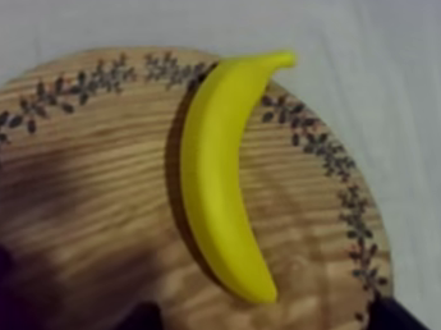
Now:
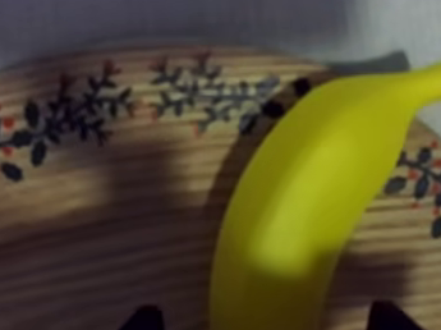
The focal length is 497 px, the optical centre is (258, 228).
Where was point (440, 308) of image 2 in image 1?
[308, 189]
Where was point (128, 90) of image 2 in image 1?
[132, 67]
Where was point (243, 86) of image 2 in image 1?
[188, 66]
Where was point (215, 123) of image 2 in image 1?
[174, 85]
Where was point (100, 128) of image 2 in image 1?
[118, 86]
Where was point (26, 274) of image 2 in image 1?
[69, 170]
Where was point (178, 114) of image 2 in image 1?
[156, 80]
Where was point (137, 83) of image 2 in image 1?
[137, 64]
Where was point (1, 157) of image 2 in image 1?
[62, 100]
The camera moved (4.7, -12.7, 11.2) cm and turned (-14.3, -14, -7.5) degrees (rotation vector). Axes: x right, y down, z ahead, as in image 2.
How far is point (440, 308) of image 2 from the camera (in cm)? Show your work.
In image 1: (308, 189)
Lens distortion: too large to triangulate
Depth ≈ 18.6 cm
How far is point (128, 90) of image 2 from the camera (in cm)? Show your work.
In image 1: (132, 67)
Lens distortion: too large to triangulate
Depth ≈ 14.3 cm
